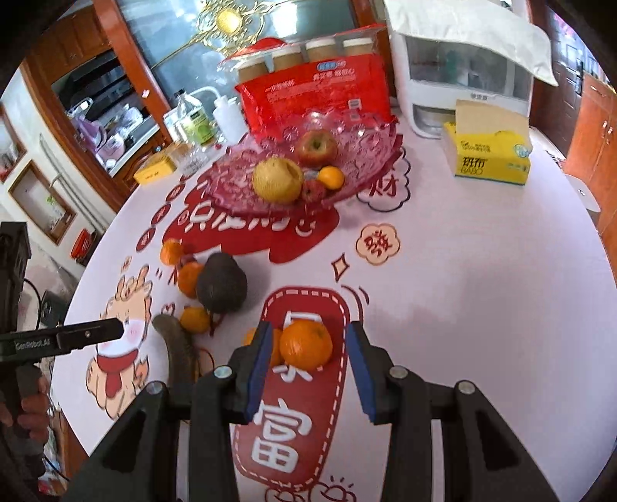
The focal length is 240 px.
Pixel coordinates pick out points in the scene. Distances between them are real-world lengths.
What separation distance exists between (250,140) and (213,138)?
0.281 metres

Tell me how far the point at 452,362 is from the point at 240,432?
0.684 ft

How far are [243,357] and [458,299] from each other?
0.671ft

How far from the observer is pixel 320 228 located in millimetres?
288

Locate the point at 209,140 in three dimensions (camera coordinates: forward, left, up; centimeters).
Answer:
(53.8, 27.5, 34.4)

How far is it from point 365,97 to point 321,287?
0.358 meters

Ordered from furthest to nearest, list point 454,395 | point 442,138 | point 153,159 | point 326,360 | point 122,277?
1. point 153,159
2. point 122,277
3. point 442,138
4. point 326,360
5. point 454,395

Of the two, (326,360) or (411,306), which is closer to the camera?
(326,360)

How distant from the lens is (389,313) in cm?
21.1

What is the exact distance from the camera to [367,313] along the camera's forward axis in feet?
0.711

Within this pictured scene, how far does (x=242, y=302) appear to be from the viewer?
0.236 metres

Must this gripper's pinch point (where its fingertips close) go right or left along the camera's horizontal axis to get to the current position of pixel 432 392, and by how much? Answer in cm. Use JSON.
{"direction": "right", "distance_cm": 4.4}

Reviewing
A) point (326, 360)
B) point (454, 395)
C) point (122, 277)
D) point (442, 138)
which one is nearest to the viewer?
point (454, 395)

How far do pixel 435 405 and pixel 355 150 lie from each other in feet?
1.137

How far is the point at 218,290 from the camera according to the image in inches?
8.52

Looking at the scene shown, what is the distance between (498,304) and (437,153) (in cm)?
26.4

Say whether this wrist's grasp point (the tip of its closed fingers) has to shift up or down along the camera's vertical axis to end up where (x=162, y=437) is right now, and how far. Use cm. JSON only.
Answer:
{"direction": "down", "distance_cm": 1.6}

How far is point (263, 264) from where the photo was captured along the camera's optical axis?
0.280 meters

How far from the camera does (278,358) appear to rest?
19.5 cm

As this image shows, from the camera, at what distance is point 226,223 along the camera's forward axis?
1.120 ft

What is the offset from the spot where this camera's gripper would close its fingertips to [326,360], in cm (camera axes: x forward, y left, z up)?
(5.6, -1.3, -4.2)

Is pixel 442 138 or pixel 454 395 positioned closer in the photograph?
pixel 454 395

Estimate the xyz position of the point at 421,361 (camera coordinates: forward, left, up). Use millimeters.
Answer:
(179, -98, -84)

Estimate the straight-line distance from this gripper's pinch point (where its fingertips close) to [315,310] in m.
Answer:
0.103

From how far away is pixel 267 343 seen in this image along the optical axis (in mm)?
104

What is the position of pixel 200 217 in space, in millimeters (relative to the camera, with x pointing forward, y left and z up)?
(371, 188, 83)

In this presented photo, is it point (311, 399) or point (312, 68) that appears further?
point (312, 68)
